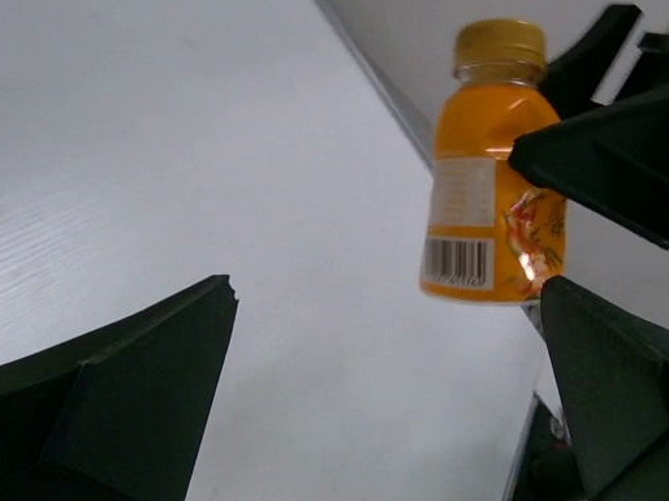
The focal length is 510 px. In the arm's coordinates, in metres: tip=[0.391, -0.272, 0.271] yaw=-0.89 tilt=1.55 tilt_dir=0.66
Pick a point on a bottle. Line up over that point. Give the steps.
Bottle: at (496, 228)
Spot straight below the gripper: (84, 449)
Offset right in the image ≈ 0.048 m
Offset up in the image ≈ 0.042 m
Image right, in the arm's axes = (cos(yaw), sin(yaw)) = (cos(-0.89), sin(-0.89)) = (0.629, -0.777)
Image up, in the arm's axes = (-sin(yaw), cos(yaw)) = (0.777, 0.629)
Move = offset right * image right + offset up * image up = 0.048 * (0.629, -0.777) + 0.042 * (0.777, 0.629) = (0.063, -0.011) m
Target = tip + move = (0.391, -0.272) + (0.063, -0.011) = (0.454, -0.283) m
Distance to move = sqrt(0.063^2 + (-0.011)^2) = 0.064 m
Lined up before moving (within 0.02 m)? 0.064 >= 0.02, so no
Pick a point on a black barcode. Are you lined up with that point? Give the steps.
Black barcode: at (456, 262)
Spot straight below the gripper: (84, 449)
Offset right in the image ≈ 0.045 m
Offset up in the image ≈ 0.034 m
Image right, in the arm's axes = (cos(yaw), sin(yaw)) = (cos(-0.89), sin(-0.89)) = (0.629, -0.777)
Image up, in the arm's axes = (-sin(yaw), cos(yaw)) = (0.777, 0.629)
Move = offset right * image right + offset up * image up = 0.045 * (0.629, -0.777) + 0.034 * (0.777, 0.629) = (0.055, -0.014) m
Target = tip + move = (0.391, -0.272) + (0.055, -0.014) = (0.446, -0.286) m
Distance to move = sqrt(0.055^2 + (-0.014)^2) = 0.057 m
Lined up (within 0.02 m)? 0.057 >= 0.02, so no
